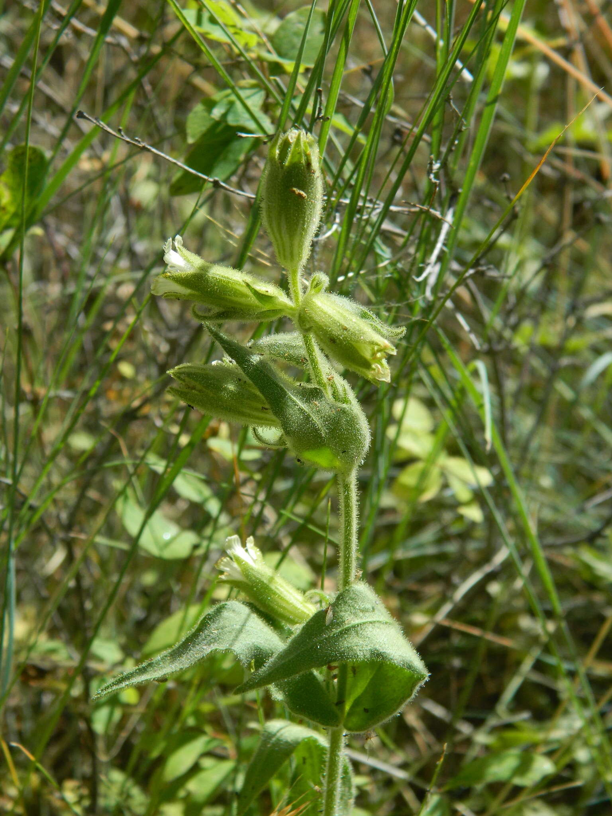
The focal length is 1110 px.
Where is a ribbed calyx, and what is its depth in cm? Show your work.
Position in the image: (292, 197)
Edge pixels: (291, 270), (294, 128)
Size in the image = √((294 - 291)² + (270 - 128)²) = 142 px
Real size ≈ 2.1 cm
Depth = focal length × real size / size in the image = 1110 × 2.1 / 142 = 16.4 cm
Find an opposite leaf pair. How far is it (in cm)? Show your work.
Position in the image: (307, 657)
Edge pixels: (104, 686), (424, 667)
Size in the image = √((424 - 104)² + (686 - 667)²) = 321 px
Real size ≈ 4.7 cm
Depth = focal length × real size / size in the image = 1110 × 4.7 / 321 = 16.3 cm
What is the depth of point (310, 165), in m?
0.164
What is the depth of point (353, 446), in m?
0.165
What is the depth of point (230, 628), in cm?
16.4
